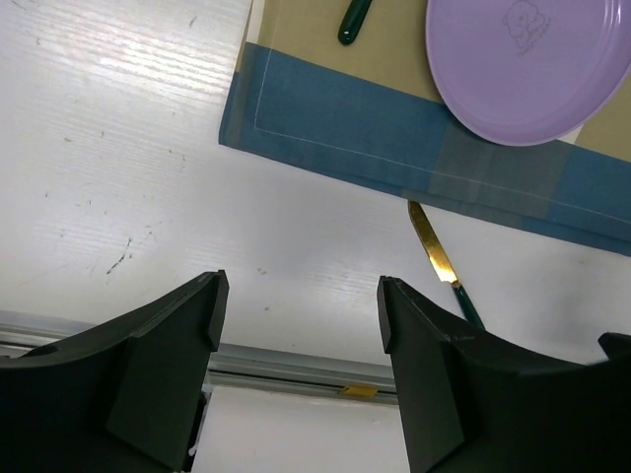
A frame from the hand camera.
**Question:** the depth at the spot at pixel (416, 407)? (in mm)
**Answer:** The depth is 101 millimetres.

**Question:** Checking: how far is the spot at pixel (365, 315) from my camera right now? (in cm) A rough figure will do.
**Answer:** I'd estimate 40 centimetres.

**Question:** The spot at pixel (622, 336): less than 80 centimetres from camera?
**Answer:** Yes

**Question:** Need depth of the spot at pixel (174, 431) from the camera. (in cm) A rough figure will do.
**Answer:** Somewhere near 10 centimetres.

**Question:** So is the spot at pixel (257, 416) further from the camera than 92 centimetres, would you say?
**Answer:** No

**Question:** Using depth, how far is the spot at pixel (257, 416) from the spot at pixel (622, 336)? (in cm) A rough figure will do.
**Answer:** It's about 35 centimetres.

